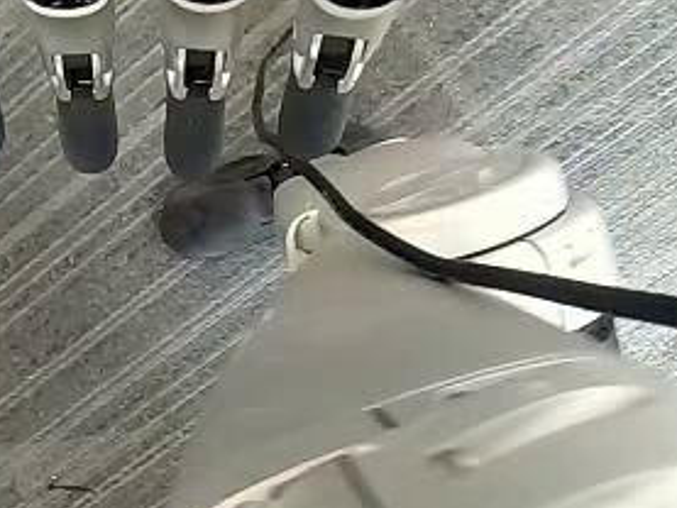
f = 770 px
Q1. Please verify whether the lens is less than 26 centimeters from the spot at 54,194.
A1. no

